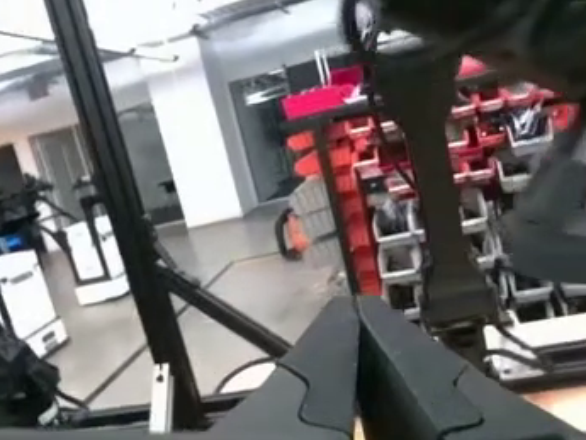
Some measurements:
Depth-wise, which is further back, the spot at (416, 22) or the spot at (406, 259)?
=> The spot at (406, 259).
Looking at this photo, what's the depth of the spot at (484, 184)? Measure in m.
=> Approx. 2.11 m.
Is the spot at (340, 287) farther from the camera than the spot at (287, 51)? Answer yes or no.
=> No.
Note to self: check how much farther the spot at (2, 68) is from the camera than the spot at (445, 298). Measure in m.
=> Approx. 3.92 m.
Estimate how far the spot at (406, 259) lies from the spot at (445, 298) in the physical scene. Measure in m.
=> Approx. 1.78 m.
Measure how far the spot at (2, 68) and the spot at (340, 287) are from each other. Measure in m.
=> Approx. 3.51 m.
